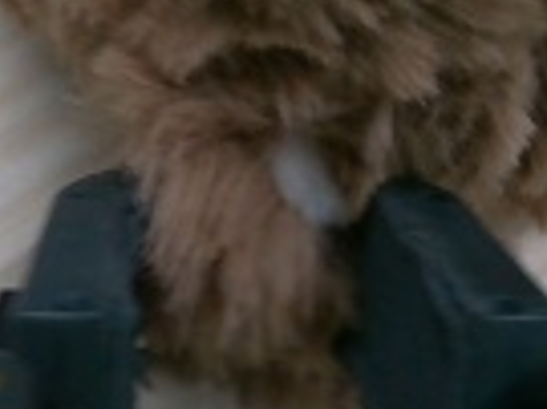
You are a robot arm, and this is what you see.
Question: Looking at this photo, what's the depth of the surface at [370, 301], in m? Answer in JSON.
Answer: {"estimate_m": 0.091}

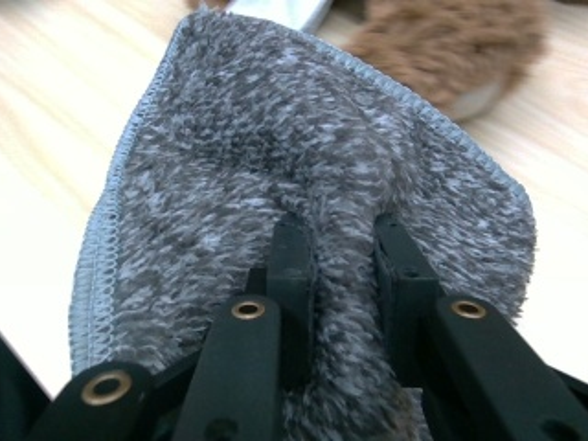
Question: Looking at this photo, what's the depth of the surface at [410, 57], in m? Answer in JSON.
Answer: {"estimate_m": 0.146}

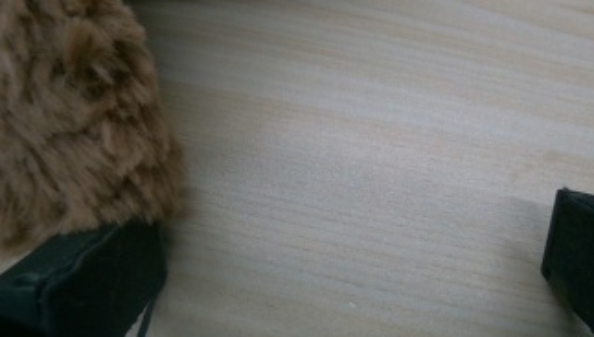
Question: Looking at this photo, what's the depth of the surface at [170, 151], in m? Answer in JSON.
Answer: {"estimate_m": 0.091}

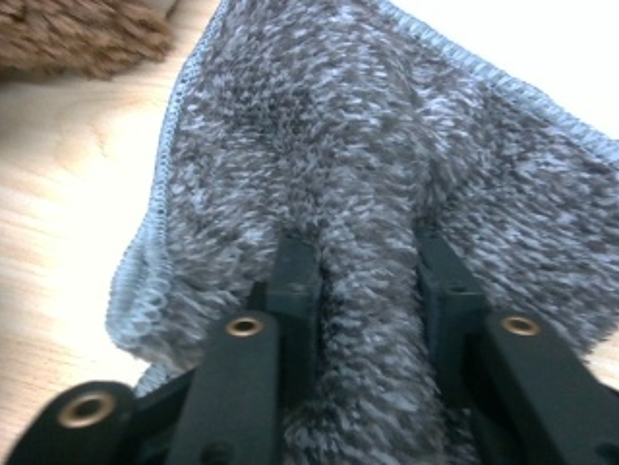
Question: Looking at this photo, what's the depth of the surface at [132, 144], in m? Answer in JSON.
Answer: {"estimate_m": 0.136}

